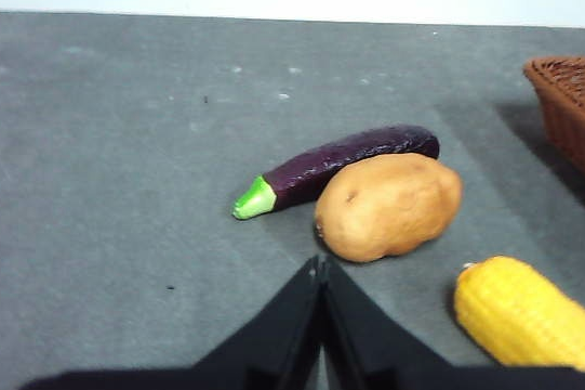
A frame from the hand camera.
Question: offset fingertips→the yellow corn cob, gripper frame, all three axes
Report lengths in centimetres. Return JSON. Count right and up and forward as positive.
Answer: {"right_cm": 9.0, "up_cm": -7.0, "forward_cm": 8.1}

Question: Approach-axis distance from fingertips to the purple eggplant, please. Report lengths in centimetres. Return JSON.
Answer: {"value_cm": 19.5}

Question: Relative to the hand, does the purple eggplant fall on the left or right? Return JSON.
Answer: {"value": "left"}

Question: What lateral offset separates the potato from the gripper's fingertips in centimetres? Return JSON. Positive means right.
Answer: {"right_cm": 3.9}

